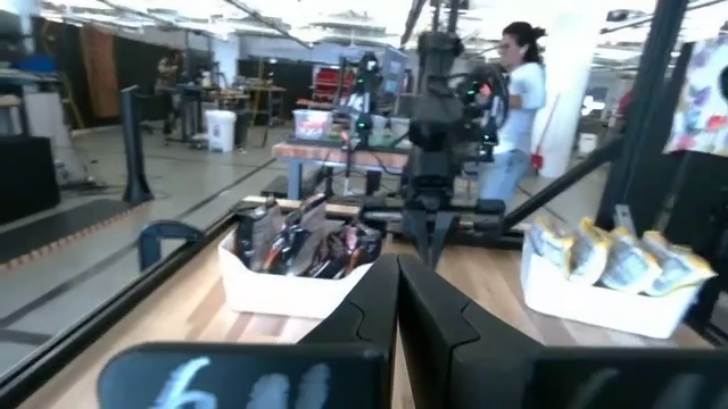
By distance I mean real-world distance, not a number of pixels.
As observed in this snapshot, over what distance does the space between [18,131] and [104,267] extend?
1937mm

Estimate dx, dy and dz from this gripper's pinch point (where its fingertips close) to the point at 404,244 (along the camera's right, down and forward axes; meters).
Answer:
(0.062, 0.052, 0.595)

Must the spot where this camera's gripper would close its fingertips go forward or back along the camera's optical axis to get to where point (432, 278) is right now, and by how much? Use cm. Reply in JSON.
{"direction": "back", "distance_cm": 2.3}

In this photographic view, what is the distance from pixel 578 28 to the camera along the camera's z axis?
4.191 metres

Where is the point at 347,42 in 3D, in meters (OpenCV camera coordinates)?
(-0.240, -2.085, 4.634)

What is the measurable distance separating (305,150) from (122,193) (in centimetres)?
266.4

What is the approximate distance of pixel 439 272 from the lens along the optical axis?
2.009 ft

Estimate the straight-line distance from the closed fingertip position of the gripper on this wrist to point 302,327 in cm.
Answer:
36.0

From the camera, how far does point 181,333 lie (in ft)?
1.339

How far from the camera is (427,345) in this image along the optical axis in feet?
0.242

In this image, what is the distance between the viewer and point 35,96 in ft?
11.211

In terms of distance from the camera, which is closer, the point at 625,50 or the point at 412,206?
the point at 412,206

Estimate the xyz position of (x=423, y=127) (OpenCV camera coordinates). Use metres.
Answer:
(0.070, -0.098, 0.453)

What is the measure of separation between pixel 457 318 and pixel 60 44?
210.05 inches

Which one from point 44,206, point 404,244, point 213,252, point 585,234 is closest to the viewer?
point 585,234

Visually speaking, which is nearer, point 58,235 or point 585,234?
point 585,234

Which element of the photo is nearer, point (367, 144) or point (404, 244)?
point (404, 244)

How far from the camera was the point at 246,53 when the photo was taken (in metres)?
4.708

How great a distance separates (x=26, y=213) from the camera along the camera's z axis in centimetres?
280.2

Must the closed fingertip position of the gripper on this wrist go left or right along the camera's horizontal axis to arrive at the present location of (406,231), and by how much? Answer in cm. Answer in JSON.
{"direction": "right", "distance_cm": 4.1}

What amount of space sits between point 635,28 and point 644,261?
5.071 metres

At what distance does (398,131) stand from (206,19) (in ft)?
13.127

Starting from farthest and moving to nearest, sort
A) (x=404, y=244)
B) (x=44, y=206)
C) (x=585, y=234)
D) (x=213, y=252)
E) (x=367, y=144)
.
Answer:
(x=44, y=206) > (x=367, y=144) > (x=404, y=244) > (x=213, y=252) > (x=585, y=234)

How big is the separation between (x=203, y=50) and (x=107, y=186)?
223.2 cm

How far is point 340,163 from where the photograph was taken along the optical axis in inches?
70.62

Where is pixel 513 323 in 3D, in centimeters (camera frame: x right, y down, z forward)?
(19.4, 15.3, 48.4)

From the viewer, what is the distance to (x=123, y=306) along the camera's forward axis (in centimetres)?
42.6
